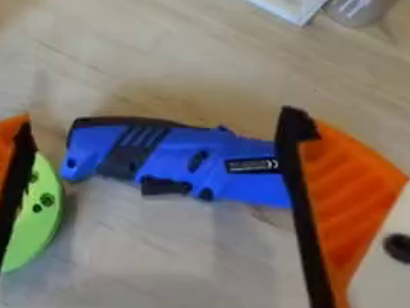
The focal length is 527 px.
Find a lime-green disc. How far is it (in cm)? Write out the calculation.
Position in the image: (32, 216)
Edges: (23, 265), (53, 167)
Apparent size = √((53 - 23)² + (265 - 167)²) = 102 px
Physical size ≈ 6.6 cm
Distance = focal length · physical size / apparent size = 527 · 6.6 / 102 = 34.1 cm
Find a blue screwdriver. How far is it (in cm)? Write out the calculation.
Position in the image: (170, 163)
Edges: (174, 193), (181, 124)
Apparent size = √((181 - 174)² + (193 - 124)²) = 69 px
Physical size ≈ 4.9 cm
Distance = focal length · physical size / apparent size = 527 · 4.9 / 69 = 37.4 cm
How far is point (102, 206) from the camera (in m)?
0.375
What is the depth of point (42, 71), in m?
0.405
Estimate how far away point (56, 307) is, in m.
0.345
